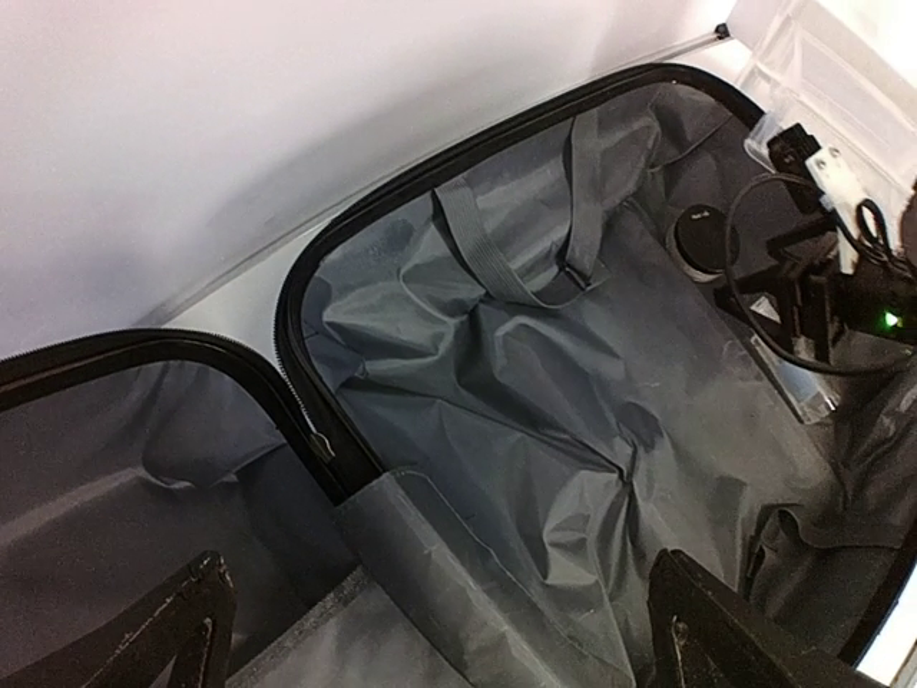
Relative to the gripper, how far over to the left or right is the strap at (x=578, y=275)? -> right by 96 mm
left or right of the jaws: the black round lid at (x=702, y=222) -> right
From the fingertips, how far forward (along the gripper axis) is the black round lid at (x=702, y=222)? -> 310 mm
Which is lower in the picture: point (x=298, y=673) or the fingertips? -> point (x=298, y=673)
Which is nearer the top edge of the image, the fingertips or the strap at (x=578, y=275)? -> the strap at (x=578, y=275)
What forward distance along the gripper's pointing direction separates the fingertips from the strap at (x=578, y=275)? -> 267 mm
